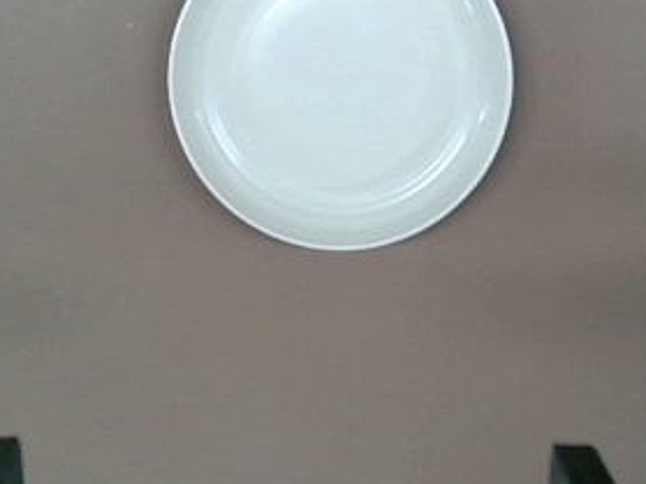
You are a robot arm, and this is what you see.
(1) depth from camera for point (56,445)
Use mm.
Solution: 618mm
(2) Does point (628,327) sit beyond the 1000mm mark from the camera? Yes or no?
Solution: No
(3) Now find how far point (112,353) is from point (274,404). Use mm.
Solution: 110mm
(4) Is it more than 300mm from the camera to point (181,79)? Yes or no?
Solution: Yes
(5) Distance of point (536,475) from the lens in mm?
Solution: 602mm
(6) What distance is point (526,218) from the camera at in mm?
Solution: 552mm
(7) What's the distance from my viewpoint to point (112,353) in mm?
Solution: 596mm
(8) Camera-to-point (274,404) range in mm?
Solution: 599mm
